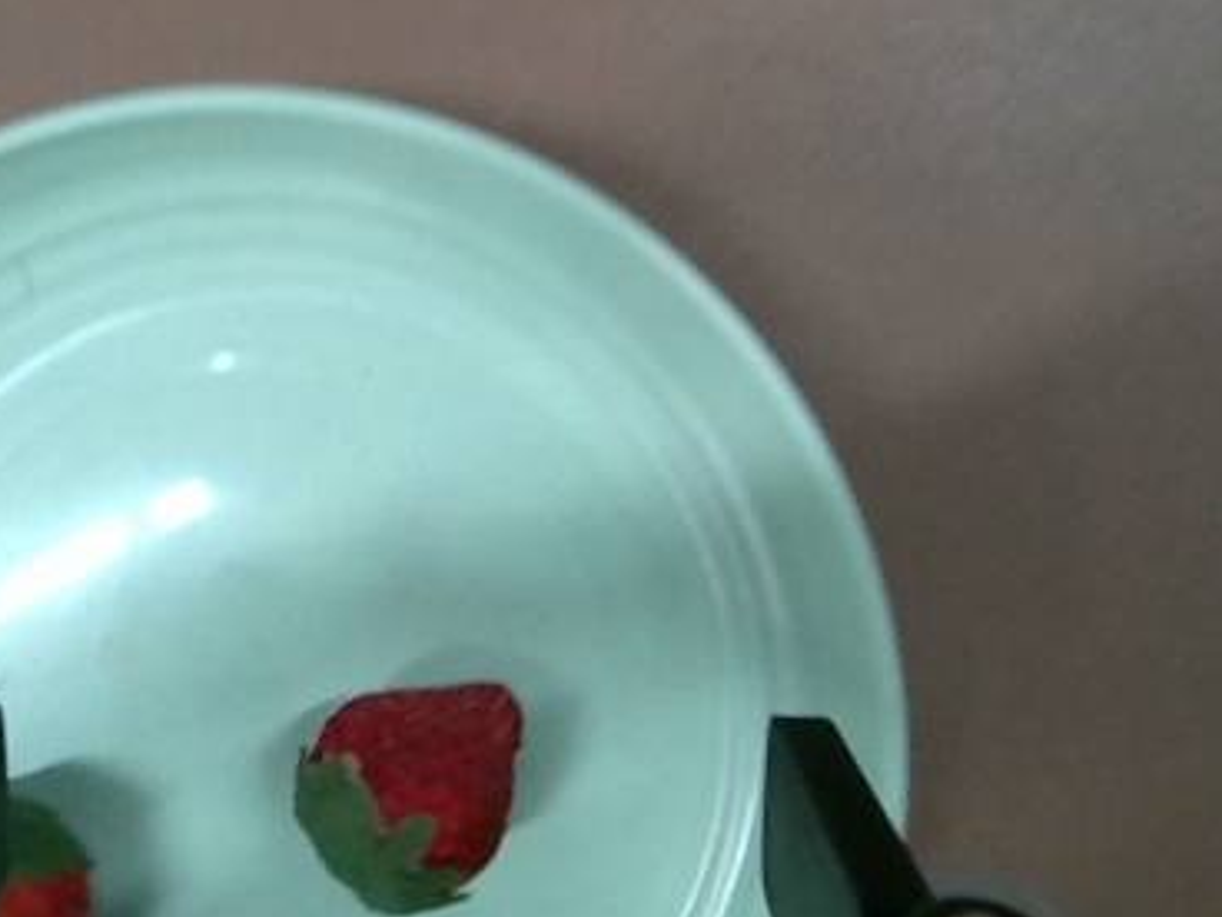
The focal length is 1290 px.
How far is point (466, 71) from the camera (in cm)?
21.8
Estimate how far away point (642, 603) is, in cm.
20.8
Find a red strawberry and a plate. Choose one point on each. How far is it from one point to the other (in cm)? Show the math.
Red strawberry: at (410, 769), depth ≈ 18.4 cm
Plate: at (187, 416), depth ≈ 21.2 cm
Offset in the image plane ≈ 6.1 cm
Depth offset = 21.2 - 18.4 = 2.8 cm
Distance = √(offset in the image plane² + depth offset²) = √(6.1² + 2.8²) = 6.7 cm
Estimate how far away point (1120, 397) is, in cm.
21.5
